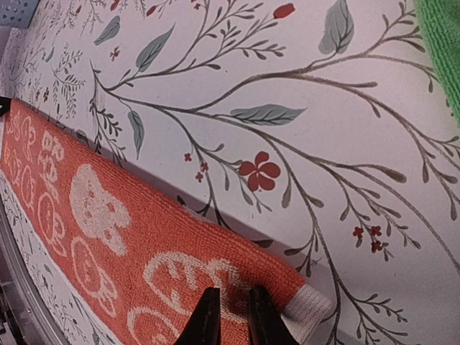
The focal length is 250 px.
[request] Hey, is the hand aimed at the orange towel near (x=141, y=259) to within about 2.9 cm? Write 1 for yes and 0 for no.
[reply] 0
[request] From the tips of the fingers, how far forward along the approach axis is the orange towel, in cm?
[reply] 2.6 cm
